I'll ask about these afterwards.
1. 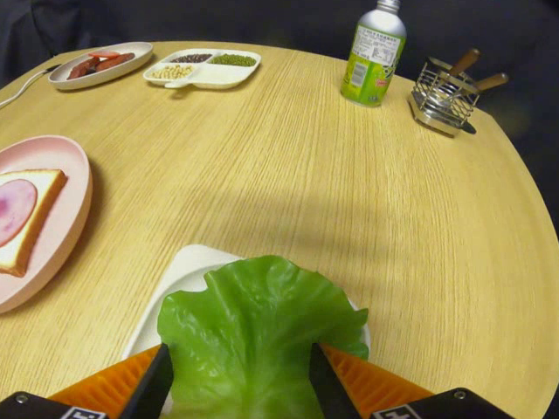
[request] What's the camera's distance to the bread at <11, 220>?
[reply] That's 16.0 centimeters.
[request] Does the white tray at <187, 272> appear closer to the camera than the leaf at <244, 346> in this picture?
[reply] no
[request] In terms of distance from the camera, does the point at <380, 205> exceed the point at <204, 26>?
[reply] no
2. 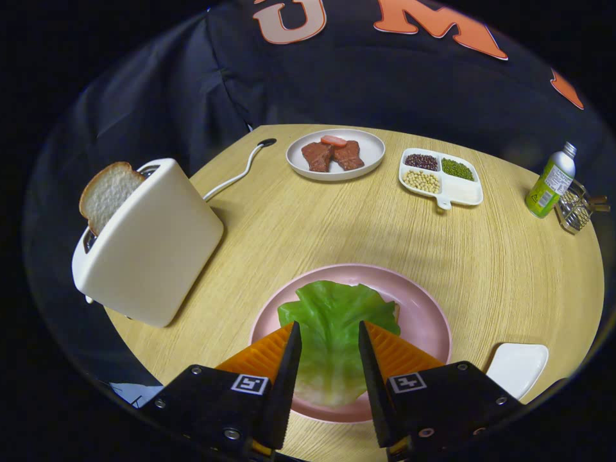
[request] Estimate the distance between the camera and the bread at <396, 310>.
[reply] I'd say 18.5 centimeters.
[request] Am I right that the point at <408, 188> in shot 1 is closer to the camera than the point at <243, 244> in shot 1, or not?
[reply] no
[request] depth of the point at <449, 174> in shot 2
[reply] About 30.4 centimeters.
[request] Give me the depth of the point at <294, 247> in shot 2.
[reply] I'd say 29.5 centimeters.
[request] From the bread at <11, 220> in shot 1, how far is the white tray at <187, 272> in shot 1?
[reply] 16.5 centimeters
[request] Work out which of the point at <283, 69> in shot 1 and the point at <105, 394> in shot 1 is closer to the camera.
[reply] The point at <105, 394> in shot 1 is in front.
